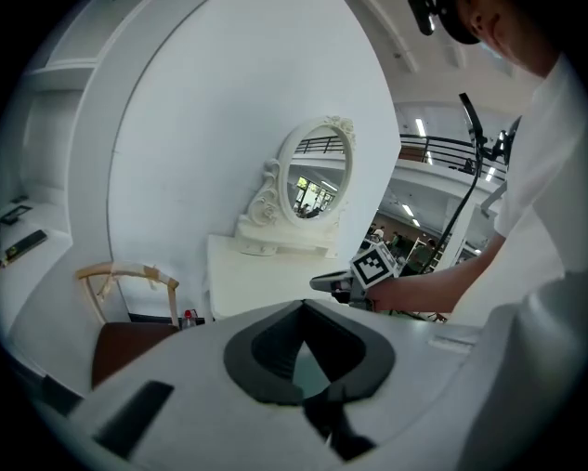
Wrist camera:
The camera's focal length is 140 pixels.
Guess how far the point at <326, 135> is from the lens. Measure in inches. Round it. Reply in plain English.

About 33 in from the camera.

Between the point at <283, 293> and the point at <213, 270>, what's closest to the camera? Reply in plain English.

Should be the point at <213, 270>.

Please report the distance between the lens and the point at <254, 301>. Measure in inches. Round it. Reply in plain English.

Roughly 17 in from the viewpoint.

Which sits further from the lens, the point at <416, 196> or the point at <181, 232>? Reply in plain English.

Looks like the point at <416, 196>.

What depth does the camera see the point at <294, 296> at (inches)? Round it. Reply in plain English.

About 21 in from the camera.

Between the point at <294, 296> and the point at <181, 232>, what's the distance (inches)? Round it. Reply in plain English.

approx 24 in

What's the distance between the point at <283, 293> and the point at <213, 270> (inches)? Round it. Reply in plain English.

That's roughly 11 in.

